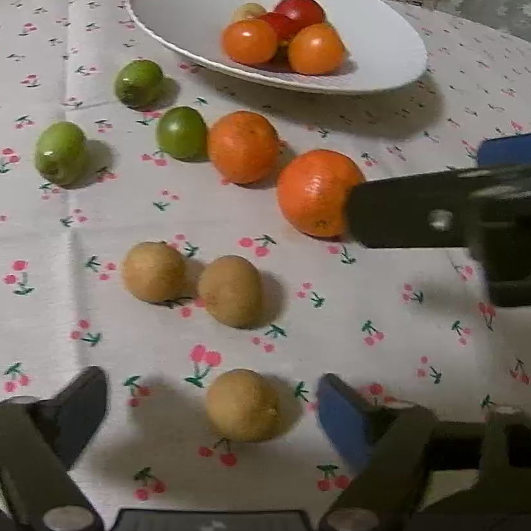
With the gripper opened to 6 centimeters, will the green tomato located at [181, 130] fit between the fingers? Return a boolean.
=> True
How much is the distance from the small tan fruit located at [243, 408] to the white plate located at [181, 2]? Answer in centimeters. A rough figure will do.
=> Approx. 29 centimeters
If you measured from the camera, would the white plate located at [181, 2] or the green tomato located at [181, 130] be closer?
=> The green tomato
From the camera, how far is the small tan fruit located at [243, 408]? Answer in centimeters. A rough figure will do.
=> Approx. 16 centimeters
